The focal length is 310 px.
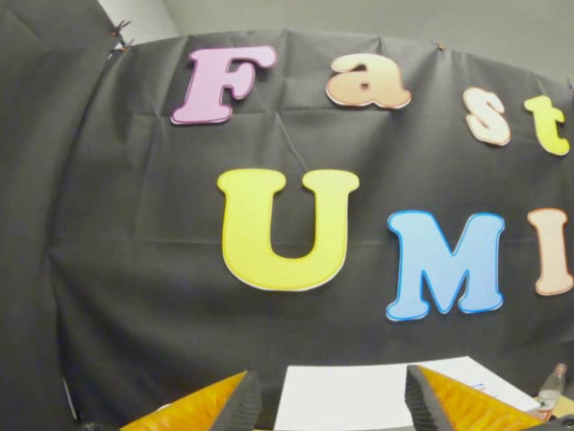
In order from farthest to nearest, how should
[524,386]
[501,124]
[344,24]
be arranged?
[344,24], [501,124], [524,386]

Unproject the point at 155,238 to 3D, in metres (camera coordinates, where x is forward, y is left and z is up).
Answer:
(0.717, 0.330, -0.058)

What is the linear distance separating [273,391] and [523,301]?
0.74 m

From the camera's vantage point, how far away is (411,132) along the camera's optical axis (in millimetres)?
788

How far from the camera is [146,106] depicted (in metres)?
0.83

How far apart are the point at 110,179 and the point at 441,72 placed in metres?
1.09

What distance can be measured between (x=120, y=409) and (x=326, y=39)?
1.46 m

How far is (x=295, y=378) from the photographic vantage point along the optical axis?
0.52m

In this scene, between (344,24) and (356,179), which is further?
(344,24)

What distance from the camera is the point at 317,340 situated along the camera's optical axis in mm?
666

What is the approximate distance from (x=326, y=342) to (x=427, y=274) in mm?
314

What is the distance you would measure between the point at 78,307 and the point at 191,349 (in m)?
0.36

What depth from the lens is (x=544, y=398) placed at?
406mm

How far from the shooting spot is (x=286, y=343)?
663 millimetres

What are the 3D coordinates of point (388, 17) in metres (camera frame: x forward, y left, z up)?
(1.804, -0.699, 1.746)

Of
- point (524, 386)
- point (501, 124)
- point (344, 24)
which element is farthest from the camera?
point (344, 24)

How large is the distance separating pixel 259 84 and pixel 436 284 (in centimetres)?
81.0

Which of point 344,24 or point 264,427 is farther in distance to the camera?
point 344,24

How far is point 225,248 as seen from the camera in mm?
707

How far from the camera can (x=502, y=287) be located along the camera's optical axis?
669 millimetres

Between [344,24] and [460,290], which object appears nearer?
[460,290]

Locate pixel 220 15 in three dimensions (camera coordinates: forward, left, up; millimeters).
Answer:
(1990, 614, 1863)

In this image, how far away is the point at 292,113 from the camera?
820 mm
